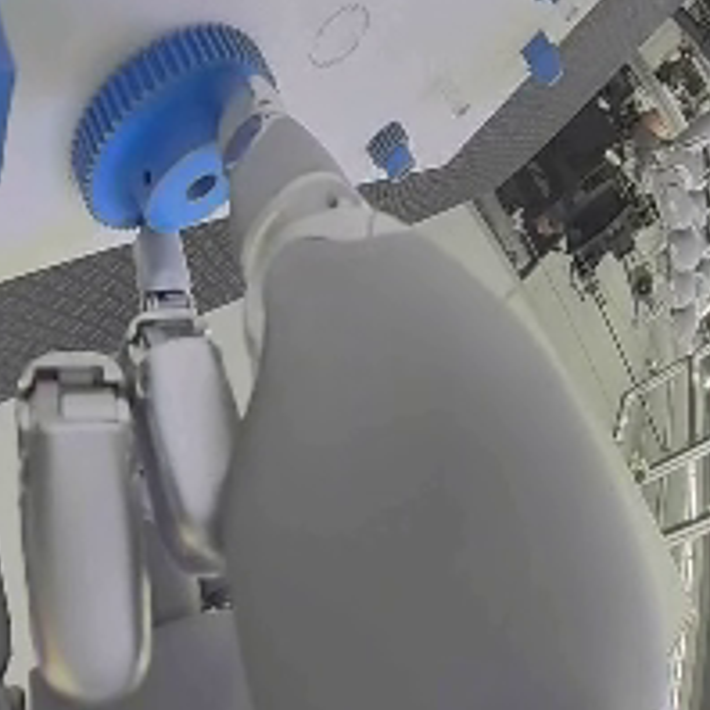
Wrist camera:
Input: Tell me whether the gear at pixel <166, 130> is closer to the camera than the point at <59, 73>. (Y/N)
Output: N
